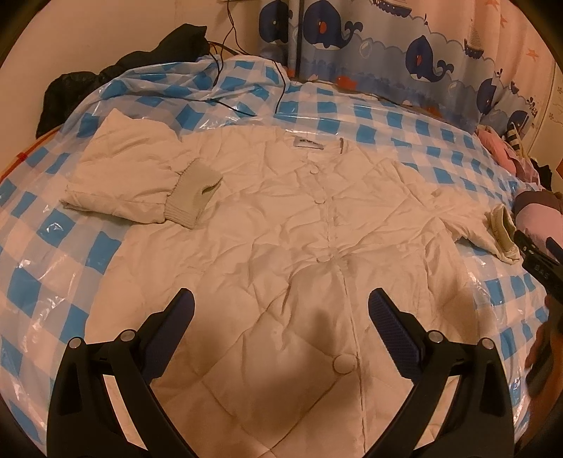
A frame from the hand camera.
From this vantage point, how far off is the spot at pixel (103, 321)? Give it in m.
0.170 m
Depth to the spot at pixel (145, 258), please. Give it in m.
0.229 m
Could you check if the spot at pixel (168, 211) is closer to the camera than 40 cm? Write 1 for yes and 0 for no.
1
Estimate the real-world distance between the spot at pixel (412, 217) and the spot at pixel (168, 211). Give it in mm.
385 mm
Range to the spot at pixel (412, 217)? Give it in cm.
32.3 cm
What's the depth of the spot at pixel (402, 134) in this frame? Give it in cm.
52.7 cm
